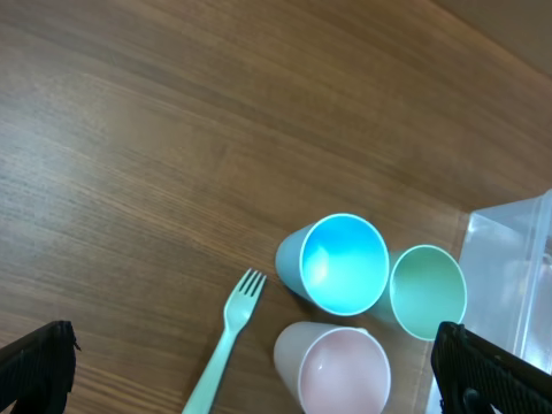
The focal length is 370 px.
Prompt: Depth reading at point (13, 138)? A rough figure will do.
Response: Roughly 11 inches

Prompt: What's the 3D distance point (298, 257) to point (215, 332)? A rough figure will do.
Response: Roughly 4 inches

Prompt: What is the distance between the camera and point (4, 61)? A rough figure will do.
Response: Roughly 12 inches

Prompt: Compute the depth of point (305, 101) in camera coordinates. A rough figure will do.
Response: Roughly 15 inches

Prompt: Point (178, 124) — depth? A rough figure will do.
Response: Roughly 13 inches

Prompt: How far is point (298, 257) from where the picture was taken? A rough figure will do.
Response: Roughly 11 inches

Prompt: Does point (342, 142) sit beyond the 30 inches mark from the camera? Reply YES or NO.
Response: NO

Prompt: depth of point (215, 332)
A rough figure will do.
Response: Roughly 13 inches

